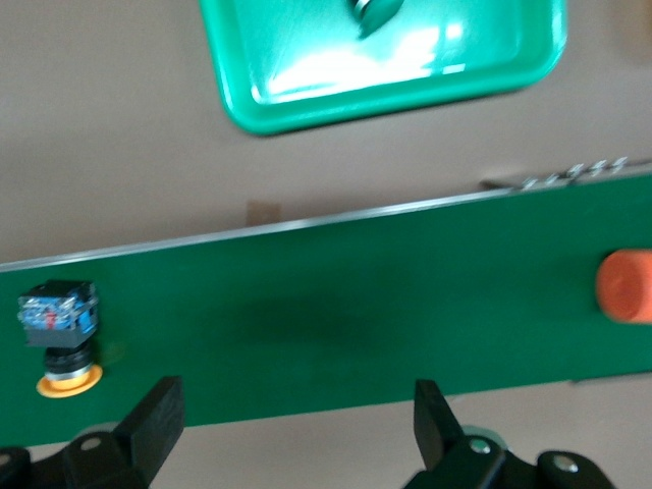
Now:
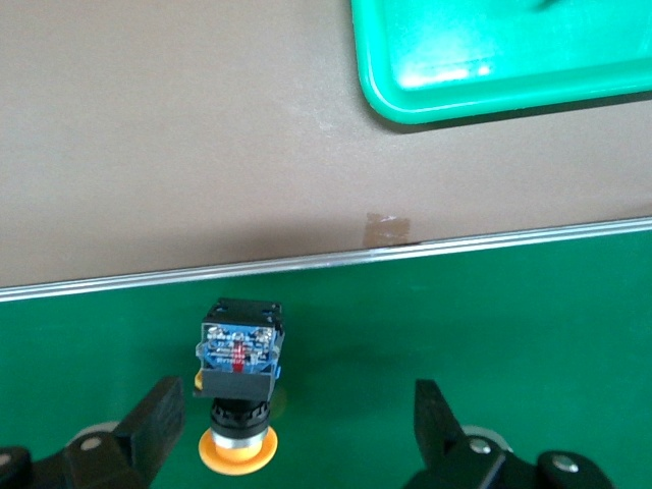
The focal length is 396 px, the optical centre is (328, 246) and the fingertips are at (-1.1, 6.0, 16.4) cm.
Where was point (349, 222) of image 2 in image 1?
[232, 209]
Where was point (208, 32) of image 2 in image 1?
[108, 66]
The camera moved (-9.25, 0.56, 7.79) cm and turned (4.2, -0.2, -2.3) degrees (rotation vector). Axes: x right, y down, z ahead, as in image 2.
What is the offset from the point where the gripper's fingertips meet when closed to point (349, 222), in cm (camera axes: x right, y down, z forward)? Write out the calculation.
In image 1: (232, 209)
Lens distortion: small
Corrected for the turn = (232, 209) rotated by (-4.2, 0.2, 2.3) degrees = (235, 234)
Disparity in x = 235 - 349 = -114 px
Pixels from centre = 235 - 328 = -93 px
Depth = (focal length × move right - pixels from centre × move ahead) / disparity = (396 × (-9.25) - (-93) × 7.79) / (-114) = (-3663 - (-724.47)) / (-114) = -2938.53 / (-114) = 25.8 cm
Right of the camera = (x - centre x) × depth / focal length = (349 - 328) × 25.8 / 396 = 1.4 cm
Down from the camera = (y - centre y) × depth / focal length = (222 - 246) × 25.8 / 396 = -1.6 cm
Offset = (right, down, depth) - fingertips = (1.4, -1.6, 25.8) - (-1.1, 6.0, 16.4) = (2.5, -7.6, 9.4) cm
Would the fingertips close on that exact spot? no
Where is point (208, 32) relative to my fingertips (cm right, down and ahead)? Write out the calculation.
In image 1: (108, 66)
Lens distortion: small
Corrected for the turn = (108, 66) rotated by (-4.2, 0.2, 2.3) degrees = (123, 92)
Disparity in x = 123 - 208 = -85 px
Pixels from centre = 123 - 328 = -205 px
Depth = (focal length × move right - pixels from centre × move ahead) / disparity = (396 × (-9.25) - (-205) × 7.79) / (-85) = (-3663 - (-1596.95)) / (-85) = -2066.05 / (-85) = 24.3 cm
Right of the camera ≈ -7.5 cm
Down from the camera ≈ -13.4 cm
Offset = (right, down, depth) - fingertips = (-7.5, -13.4, 24.3) - (-1.1, 6.0, 16.4) = (-6.4, -19.4, 7.9) cm
Would the fingertips close on that exact spot? no
